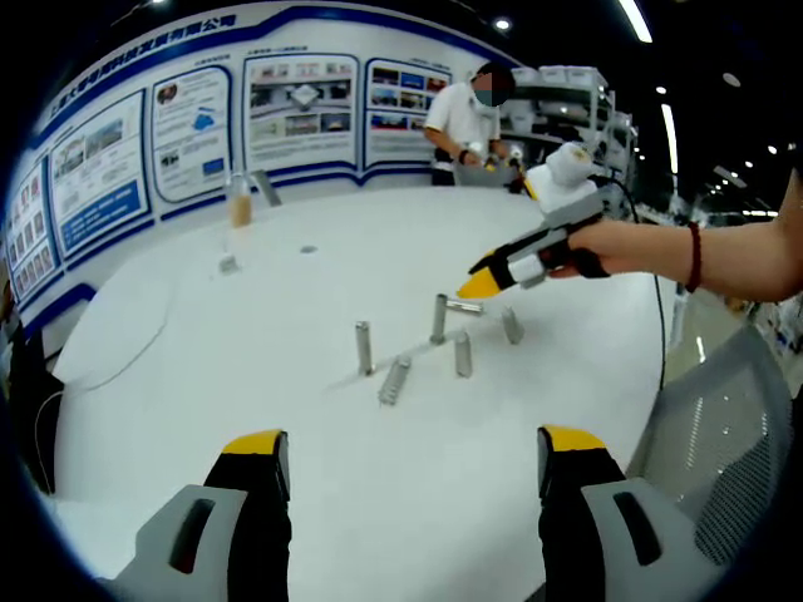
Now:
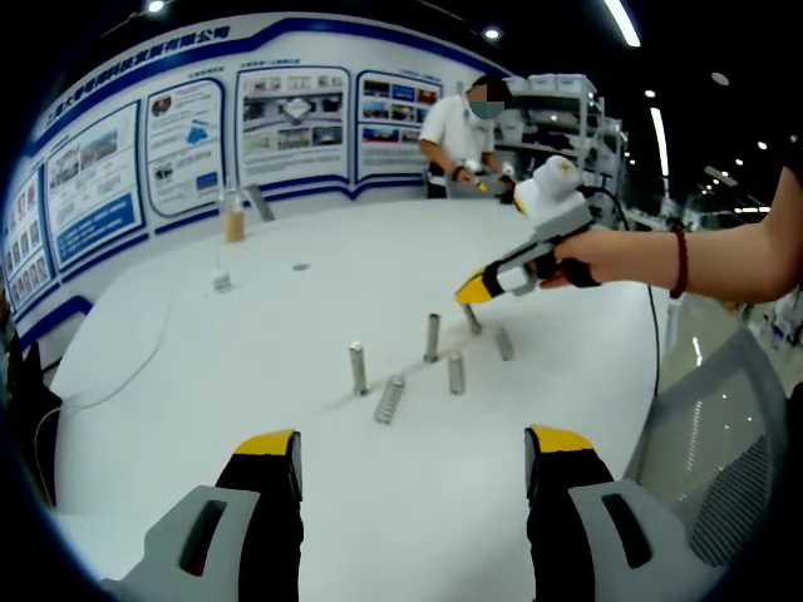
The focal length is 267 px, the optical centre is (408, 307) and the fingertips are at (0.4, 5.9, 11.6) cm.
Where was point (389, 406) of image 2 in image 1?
[394, 387]
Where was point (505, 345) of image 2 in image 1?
[513, 328]
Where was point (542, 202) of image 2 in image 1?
[554, 188]
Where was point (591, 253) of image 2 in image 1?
[603, 244]
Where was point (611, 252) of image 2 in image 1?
[624, 243]
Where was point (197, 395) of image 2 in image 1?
[199, 377]
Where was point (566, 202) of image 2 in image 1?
[579, 189]
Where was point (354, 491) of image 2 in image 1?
[356, 473]
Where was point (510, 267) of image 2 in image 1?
[522, 255]
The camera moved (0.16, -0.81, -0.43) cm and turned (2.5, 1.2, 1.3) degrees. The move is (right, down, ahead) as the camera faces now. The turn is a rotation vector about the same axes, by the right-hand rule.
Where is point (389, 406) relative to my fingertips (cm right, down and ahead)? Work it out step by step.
In image 1: (394, 387)
Lens distortion: small
Without the rotation = (394, 387) rotated by (-2.5, -1.2, -1.3) degrees = (390, 400)
Parallax in y = 400 - 406 = -6 px, too small to triangulate
Estimated depth ≈ 23.5 cm
Right of the camera ≈ -1.7 cm
Down from the camera ≈ 9.2 cm
Offset = (right, down, depth) - fingertips = (-1.7, 9.2, 23.5) - (0.4, 5.9, 11.6) = (-2.1, 3.3, 11.9) cm
Would the fingertips close on that exact spot? no
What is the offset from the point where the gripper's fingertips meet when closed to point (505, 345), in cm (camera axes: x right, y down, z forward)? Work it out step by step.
In image 1: (513, 328)
Lens distortion: small
Without the rotation = (513, 328) rotated by (-2.5, -1.2, -1.3) degrees = (508, 337)
Parallax in y = 337 - 345 = -8 px, too small to triangulate
Estimated depth ≈ 30.8 cm
Right of the camera ≈ 11.8 cm
Down from the camera ≈ 4.6 cm
Offset = (right, down, depth) - fingertips = (11.8, 4.6, 30.8) - (0.4, 5.9, 11.6) = (11.4, -1.3, 19.2) cm
Would the fingertips close on that exact spot? no
